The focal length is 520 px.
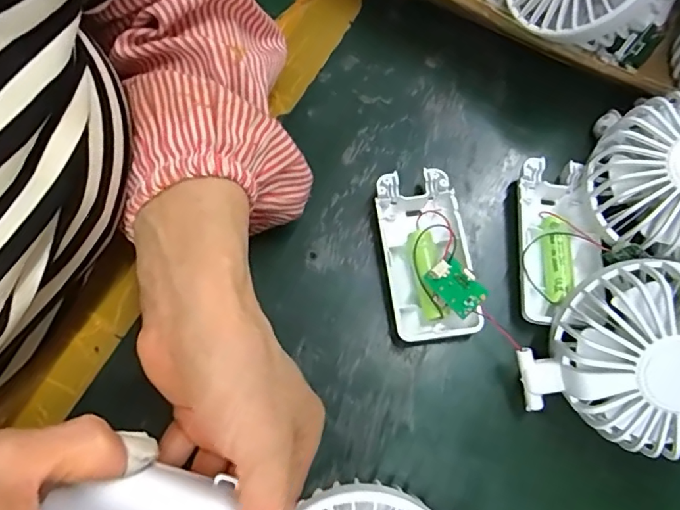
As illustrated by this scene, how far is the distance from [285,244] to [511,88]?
172 mm

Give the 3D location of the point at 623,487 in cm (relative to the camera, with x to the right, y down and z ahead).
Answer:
(14.2, 11.7, 26.0)

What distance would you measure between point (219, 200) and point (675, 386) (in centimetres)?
20.9

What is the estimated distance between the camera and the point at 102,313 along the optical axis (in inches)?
10.90

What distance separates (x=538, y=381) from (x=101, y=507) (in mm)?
195

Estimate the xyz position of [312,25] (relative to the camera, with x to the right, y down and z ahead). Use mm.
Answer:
(-18, -151, 340)

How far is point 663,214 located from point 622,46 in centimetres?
12.6

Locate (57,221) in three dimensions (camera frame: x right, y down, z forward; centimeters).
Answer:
(-10.5, -1.3, 19.3)

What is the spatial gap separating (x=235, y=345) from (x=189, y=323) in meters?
0.019

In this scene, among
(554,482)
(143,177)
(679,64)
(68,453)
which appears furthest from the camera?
(679,64)

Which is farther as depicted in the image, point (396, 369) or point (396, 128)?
point (396, 128)

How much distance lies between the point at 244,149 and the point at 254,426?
121mm

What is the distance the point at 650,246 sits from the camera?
257 millimetres

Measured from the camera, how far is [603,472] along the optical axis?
26.2 centimetres

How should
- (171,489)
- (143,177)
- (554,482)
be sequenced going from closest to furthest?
(171,489)
(143,177)
(554,482)

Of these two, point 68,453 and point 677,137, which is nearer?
point 68,453

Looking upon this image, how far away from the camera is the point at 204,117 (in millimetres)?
229

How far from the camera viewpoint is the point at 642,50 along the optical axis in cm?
31.2

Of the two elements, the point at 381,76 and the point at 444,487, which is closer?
the point at 444,487

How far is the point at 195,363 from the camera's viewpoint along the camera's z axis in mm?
189

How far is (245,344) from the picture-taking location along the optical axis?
191 mm

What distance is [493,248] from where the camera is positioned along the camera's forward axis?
29.7cm

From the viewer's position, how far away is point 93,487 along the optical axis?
0.198 m
